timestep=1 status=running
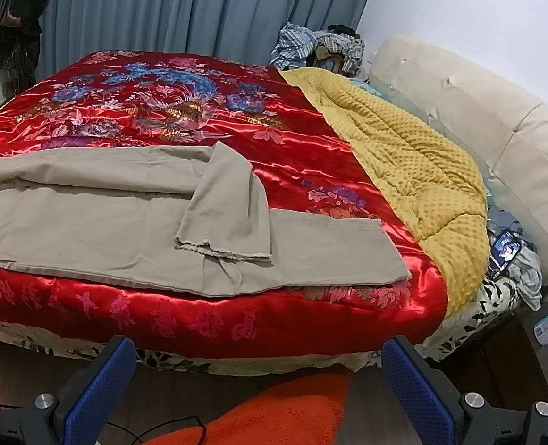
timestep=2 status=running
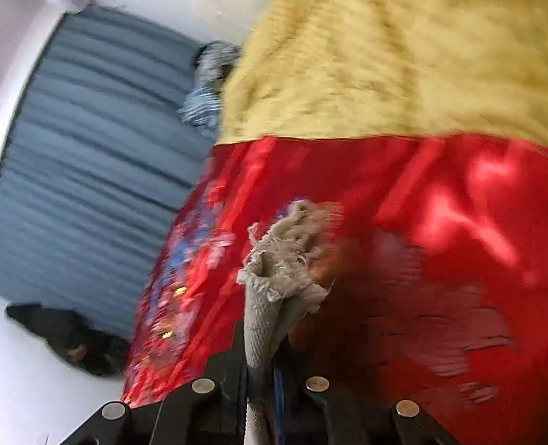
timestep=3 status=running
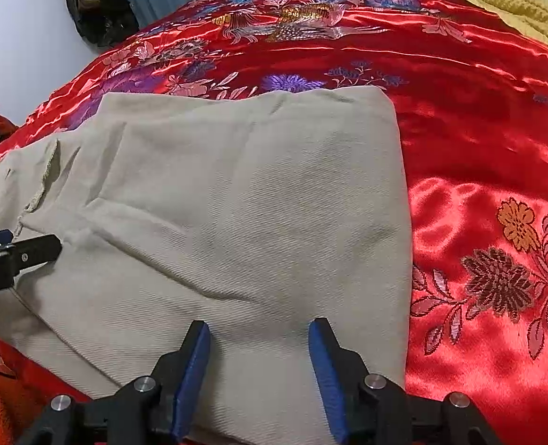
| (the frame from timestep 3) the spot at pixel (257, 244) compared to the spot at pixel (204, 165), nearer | the spot at pixel (257, 244) |
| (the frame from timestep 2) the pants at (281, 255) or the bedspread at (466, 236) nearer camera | the pants |
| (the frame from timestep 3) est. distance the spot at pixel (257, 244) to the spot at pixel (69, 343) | 113mm |
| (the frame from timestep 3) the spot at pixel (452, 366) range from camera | 90mm |
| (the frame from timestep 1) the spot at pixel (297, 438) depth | 288mm |
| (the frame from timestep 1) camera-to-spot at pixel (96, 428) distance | 66mm |
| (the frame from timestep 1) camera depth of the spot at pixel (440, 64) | 1097mm |
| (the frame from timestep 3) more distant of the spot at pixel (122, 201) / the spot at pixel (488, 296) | the spot at pixel (122, 201) |
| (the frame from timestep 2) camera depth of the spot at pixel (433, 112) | 174mm |
